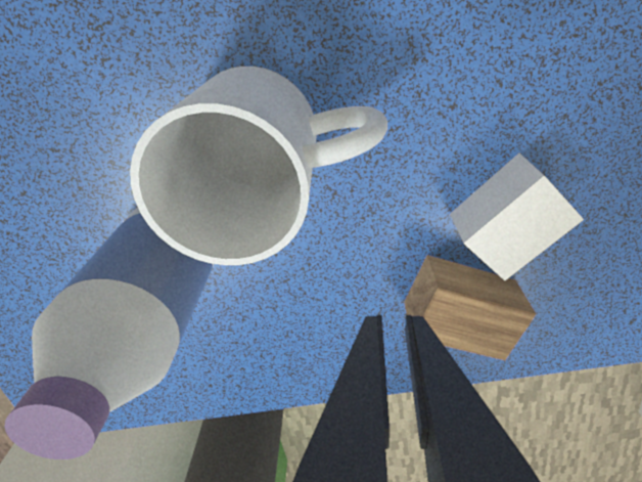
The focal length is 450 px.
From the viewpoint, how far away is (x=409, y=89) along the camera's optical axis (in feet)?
0.786

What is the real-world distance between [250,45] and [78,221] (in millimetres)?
151

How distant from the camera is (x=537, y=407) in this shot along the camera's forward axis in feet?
5.562

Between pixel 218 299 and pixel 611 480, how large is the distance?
2356mm

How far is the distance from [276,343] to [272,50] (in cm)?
19.8

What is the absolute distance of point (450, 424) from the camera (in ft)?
0.289

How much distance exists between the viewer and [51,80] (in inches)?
9.65

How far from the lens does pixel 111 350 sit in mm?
187

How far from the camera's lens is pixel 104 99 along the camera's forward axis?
249 millimetres

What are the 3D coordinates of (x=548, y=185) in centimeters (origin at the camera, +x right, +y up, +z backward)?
(11.9, 2.9, -22.6)

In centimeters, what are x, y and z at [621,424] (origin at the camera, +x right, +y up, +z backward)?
(121.9, -74.4, -173.6)

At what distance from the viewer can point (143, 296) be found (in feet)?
0.674

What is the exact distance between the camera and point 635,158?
25.3cm
